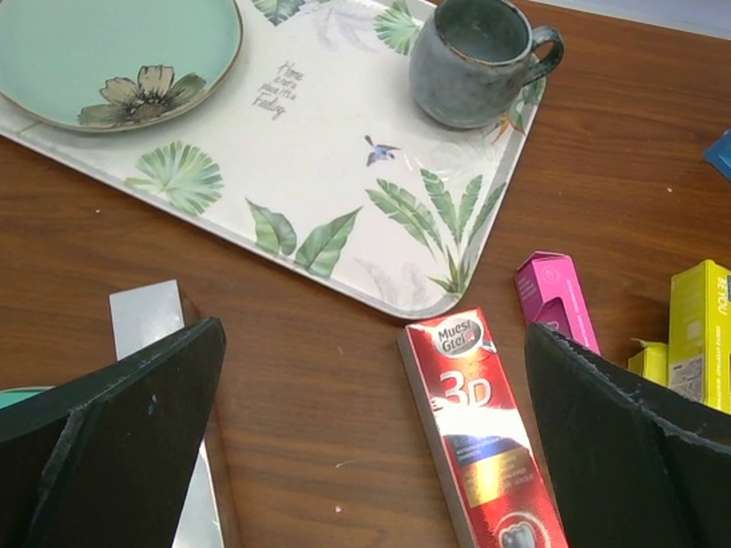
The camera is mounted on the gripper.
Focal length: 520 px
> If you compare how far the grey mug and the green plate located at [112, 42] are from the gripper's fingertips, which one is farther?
the green plate
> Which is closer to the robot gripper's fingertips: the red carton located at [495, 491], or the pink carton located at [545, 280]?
the red carton
